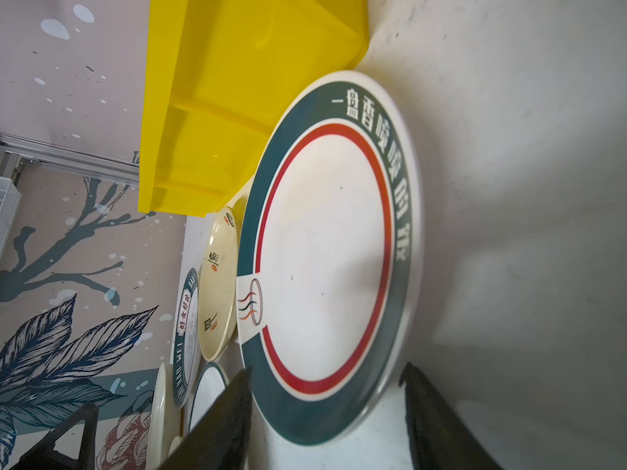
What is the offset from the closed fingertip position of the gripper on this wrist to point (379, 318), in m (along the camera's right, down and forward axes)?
(0.021, -0.019, 0.007)

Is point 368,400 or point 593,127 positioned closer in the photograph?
point 593,127

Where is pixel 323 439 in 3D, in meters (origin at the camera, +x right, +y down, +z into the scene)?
(0.004, 0.075, 0.104)

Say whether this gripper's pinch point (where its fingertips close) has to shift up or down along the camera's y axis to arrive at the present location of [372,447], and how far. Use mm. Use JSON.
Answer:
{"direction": "down", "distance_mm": 33}

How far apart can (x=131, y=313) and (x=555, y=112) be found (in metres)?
0.828

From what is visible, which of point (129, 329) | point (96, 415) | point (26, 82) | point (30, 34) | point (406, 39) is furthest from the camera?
point (129, 329)

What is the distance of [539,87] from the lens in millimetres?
70

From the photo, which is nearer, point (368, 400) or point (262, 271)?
point (368, 400)

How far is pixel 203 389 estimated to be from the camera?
0.286 meters

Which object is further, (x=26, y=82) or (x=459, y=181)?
(x=26, y=82)

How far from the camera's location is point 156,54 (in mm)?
137

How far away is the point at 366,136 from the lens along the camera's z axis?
0.393 feet

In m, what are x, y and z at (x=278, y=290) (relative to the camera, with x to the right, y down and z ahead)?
(-0.024, 0.036, 0.188)

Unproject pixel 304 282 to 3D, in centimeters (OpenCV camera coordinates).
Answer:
(-0.5, 2.7, 16.1)

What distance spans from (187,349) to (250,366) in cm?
31.5

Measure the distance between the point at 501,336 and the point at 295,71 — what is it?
0.154 metres

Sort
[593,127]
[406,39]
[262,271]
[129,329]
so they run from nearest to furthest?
[593,127] < [406,39] < [262,271] < [129,329]

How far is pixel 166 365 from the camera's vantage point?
0.475 metres

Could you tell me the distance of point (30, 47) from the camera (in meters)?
0.438

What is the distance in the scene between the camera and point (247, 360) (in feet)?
0.620

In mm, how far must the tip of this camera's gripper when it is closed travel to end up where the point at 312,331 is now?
53

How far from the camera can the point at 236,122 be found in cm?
19.2

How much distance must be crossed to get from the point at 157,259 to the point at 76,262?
159mm

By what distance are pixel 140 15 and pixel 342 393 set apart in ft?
1.705

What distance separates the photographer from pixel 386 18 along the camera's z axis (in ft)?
0.439

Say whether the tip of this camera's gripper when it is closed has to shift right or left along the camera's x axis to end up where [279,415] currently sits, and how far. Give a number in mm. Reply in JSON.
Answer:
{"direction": "left", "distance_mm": 23}

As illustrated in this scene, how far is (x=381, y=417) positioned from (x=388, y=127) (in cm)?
10.8
